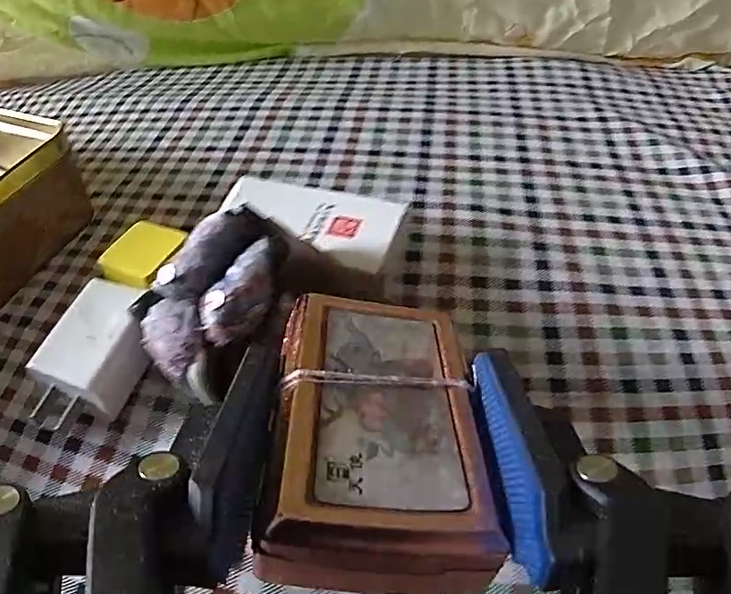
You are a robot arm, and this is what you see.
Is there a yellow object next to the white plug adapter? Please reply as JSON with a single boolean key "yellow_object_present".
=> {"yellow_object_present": true}
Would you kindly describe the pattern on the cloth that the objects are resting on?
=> The cloth has a checked pattern of dark, reddish and greenish squares on white.
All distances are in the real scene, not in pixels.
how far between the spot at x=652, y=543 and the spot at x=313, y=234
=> about 166mm
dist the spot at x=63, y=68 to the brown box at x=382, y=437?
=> about 459mm
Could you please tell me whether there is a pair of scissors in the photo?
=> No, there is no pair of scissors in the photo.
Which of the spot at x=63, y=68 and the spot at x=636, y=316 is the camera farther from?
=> the spot at x=63, y=68
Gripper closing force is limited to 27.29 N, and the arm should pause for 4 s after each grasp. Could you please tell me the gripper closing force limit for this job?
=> 27.29 N
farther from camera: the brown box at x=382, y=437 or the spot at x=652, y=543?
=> the brown box at x=382, y=437
